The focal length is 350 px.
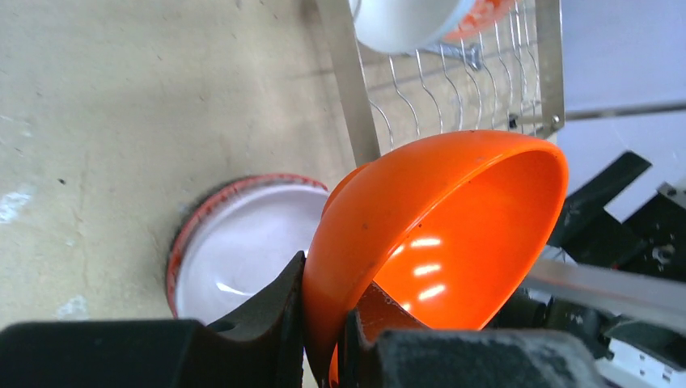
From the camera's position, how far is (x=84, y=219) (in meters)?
0.206

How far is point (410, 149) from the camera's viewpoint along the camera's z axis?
10.2 cm

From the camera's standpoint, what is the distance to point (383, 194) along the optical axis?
0.090 m

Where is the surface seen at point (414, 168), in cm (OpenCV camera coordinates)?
(1.8, -0.8, 9.2)

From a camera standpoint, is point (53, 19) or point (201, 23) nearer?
point (53, 19)

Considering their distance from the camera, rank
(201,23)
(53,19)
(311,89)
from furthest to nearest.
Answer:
(311,89) → (201,23) → (53,19)

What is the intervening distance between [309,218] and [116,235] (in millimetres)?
122

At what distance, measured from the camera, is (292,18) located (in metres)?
0.281

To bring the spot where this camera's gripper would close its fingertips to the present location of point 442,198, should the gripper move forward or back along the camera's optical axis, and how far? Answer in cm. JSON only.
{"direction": "back", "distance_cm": 6.7}

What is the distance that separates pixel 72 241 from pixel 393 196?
0.211m

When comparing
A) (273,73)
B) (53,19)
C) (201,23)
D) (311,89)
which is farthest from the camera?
(311,89)

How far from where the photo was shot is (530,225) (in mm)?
149

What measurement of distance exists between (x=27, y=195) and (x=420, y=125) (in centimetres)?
34.6

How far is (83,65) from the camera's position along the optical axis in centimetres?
19.8

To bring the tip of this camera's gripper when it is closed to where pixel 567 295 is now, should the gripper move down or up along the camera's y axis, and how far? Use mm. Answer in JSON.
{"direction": "down", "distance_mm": 24}

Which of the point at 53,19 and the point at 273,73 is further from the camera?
the point at 273,73

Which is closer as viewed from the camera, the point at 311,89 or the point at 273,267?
the point at 273,267

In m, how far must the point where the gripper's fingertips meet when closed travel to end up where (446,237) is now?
0.060

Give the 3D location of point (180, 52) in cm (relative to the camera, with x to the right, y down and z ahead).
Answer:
(-11.2, -9.7, 23.0)

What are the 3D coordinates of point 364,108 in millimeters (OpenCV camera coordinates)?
(12, -63, 248)

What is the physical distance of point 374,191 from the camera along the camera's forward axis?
93mm

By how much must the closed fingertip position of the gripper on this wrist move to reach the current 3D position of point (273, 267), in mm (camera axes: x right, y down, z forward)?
(-43, 22, 87)

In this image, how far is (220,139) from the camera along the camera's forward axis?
254 mm

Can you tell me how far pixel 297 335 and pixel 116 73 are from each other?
206 millimetres

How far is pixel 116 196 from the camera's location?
0.215 meters

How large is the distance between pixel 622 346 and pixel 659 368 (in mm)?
41

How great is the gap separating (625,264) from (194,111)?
0.363 metres
